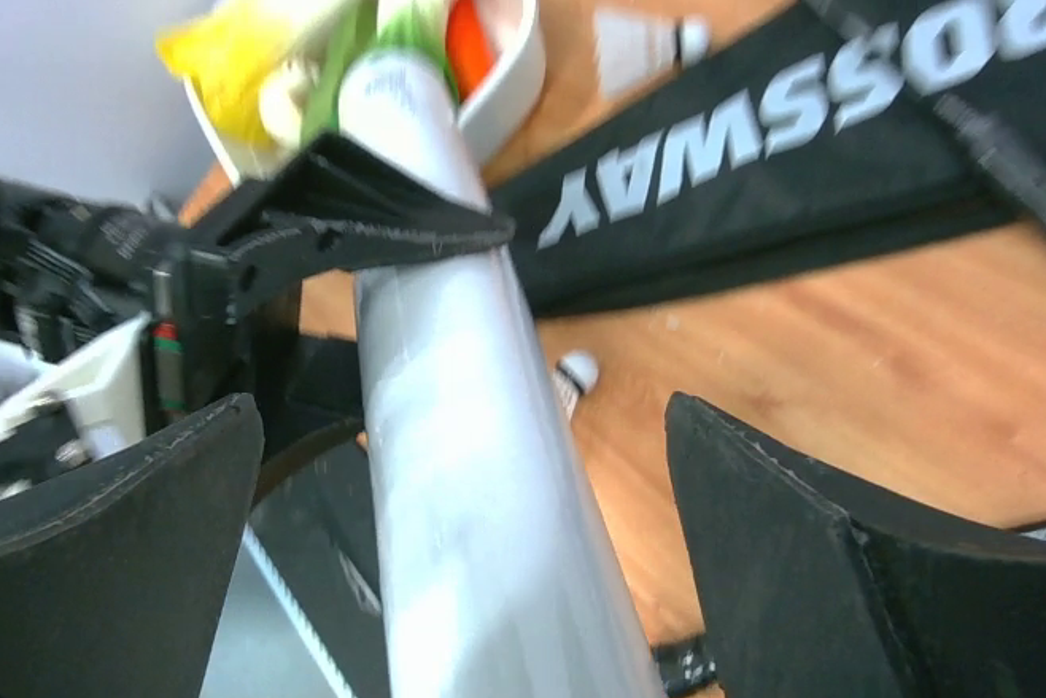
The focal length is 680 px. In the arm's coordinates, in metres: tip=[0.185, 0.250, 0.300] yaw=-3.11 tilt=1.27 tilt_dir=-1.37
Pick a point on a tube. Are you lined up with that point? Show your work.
Tube: at (514, 633)
Going straight down, the gripper lands at: (534, 444)
Error right in the image ≈ 0.003 m
Error up in the image ≈ -0.047 m
Image right, in the arm's axes = (cos(yaw), sin(yaw)) = (cos(-3.11), sin(-3.11)) = (-1.000, -0.032)
Image up, in the arm's axes = (-sin(yaw), cos(yaw)) = (0.032, -1.000)
Move = error right × image right + error up × image up = 0.003 × (-1.000, -0.032) + (-0.047) × (0.032, -1.000) = (-0.005, 0.047) m
Goal = tip + move = (0.185, 0.250) + (-0.005, 0.047) = (0.180, 0.297) m
Distance to move = √((-0.005)² + 0.047²) = 0.047 m
Lined up (within 0.02 m)? 0.047 ≥ 0.02, so no
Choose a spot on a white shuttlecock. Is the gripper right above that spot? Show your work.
White shuttlecock: at (646, 43)
Going straight down, the gripper lands at: (534, 444)
Error right in the image ≈ 0.003 m
Error up in the image ≈ 0.305 m
Image right, in the arm's axes = (cos(yaw), sin(yaw)) = (cos(-3.11), sin(-3.11)) = (-1.000, -0.032)
Image up, in the arm's axes = (-sin(yaw), cos(yaw)) = (0.032, -1.000)
Move = error right × image right + error up × image up = 0.003 × (-1.000, -0.032) + 0.305 × (0.032, -1.000) = (0.007, -0.305) m
Goal = tip + move = (0.185, 0.250) + (0.007, -0.305) = (0.192, -0.055) m
Distance to move = √(0.007² + (-0.305)²) = 0.305 m
Lined up (within 0.02 m)? 0.305 ≥ 0.02, so no
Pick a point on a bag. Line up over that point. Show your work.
Bag: at (800, 175)
Going straight down, the gripper lands at: (534, 444)
Error right in the image ≈ 0.079 m
Error up in the image ≈ 0.190 m
Image right, in the arm's axes = (cos(yaw), sin(yaw)) = (cos(-3.11), sin(-3.11)) = (-1.000, -0.032)
Image up, in the arm's axes = (-sin(yaw), cos(yaw)) = (0.032, -1.000)
Move = error right × image right + error up × image up = 0.079 × (-1.000, -0.032) + 0.190 × (0.032, -1.000) = (-0.073, -0.193) m
Goal = tip + move = (0.185, 0.250) + (-0.073, -0.193) = (0.112, 0.057) m
Distance to move = √((-0.073)² + (-0.193)²) = 0.206 m
Lined up before the move (within 0.02 m)? 0.206 ≥ 0.02, so no
